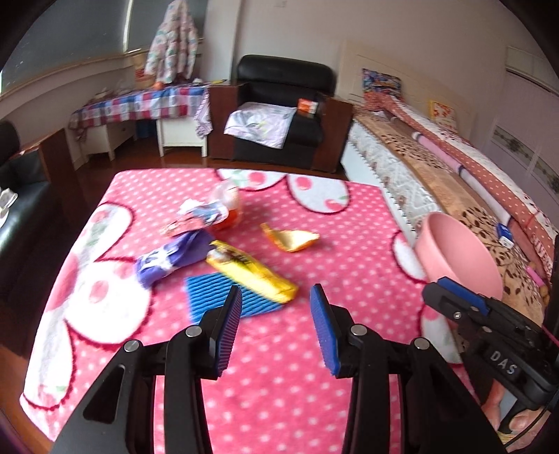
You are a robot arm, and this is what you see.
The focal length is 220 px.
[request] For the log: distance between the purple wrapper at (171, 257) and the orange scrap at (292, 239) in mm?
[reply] The distance is about 147 millimeters.
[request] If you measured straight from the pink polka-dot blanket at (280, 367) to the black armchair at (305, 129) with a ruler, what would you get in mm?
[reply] My estimate is 1353 millimeters.
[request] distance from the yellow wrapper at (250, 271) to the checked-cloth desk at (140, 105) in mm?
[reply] Around 1580 millimeters.
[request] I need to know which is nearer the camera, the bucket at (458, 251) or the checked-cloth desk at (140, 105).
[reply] The nearer one is the bucket.
